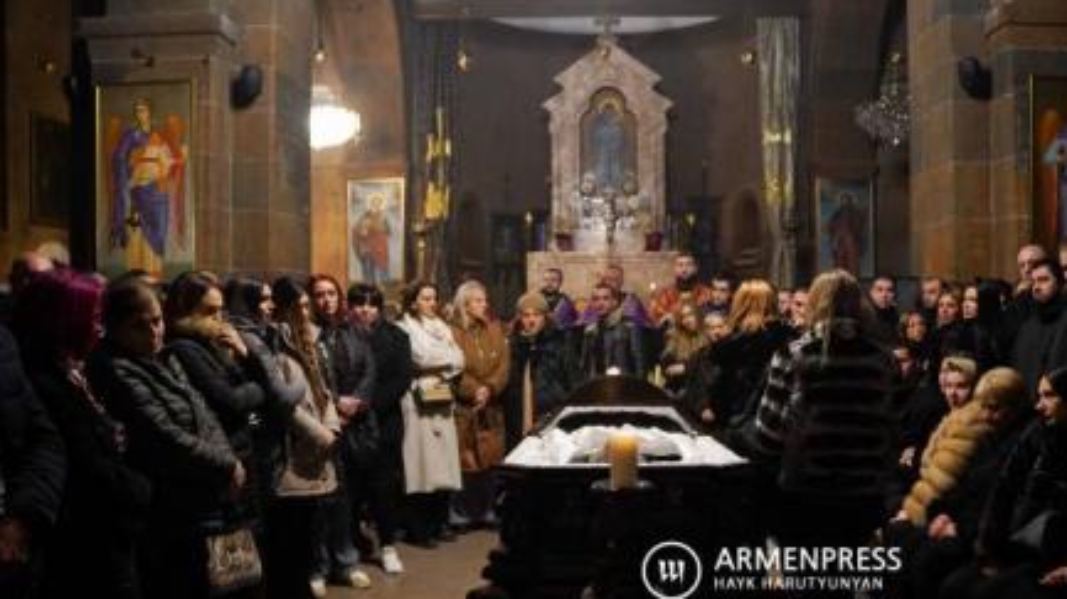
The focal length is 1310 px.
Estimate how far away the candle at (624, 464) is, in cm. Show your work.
Edges: (621, 431), (621, 489)
Real size ~ 15.2 cm
Size in pixels = 489 - 431 = 58 px
Depth = focal length * real size / size in pixels = 1310 * 15.2 / 58 = 343.3 cm
